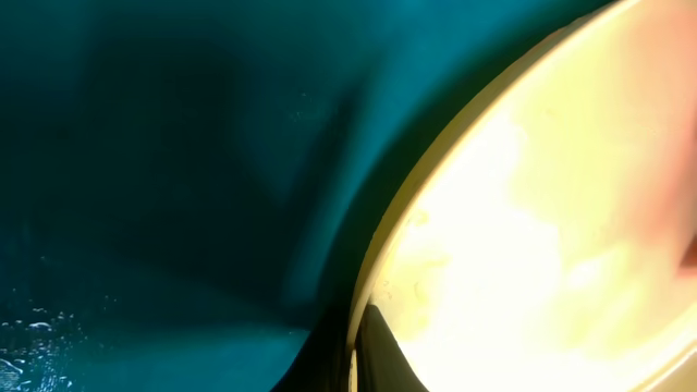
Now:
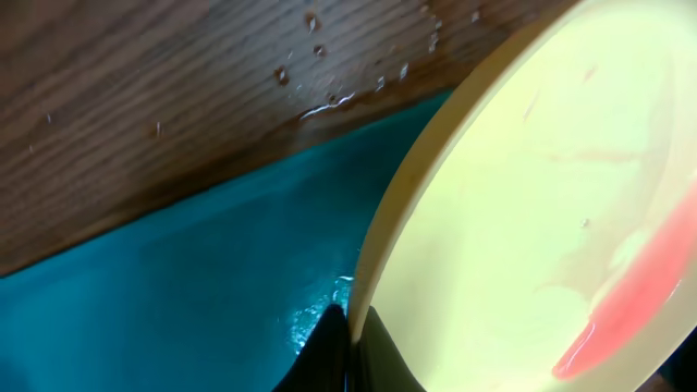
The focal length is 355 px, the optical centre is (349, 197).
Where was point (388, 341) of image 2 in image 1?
on the gripper
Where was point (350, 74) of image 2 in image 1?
out of view
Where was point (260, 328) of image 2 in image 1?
[187, 322]
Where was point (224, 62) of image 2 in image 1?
out of view
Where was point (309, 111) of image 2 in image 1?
out of view
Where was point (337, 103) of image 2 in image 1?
out of view
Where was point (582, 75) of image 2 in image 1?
moved
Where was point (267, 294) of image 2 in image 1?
[194, 231]
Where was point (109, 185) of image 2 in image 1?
out of view
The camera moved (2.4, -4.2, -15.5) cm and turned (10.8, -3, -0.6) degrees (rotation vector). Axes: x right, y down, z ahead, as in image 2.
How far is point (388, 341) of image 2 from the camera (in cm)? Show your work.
Same point in image 1: it moves with the camera, so can't triangulate
Estimated depth ≈ 7.2 cm
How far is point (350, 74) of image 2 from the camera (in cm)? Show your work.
Same point in image 1: out of view, so can't triangulate
Estimated depth ≈ 21.0 cm
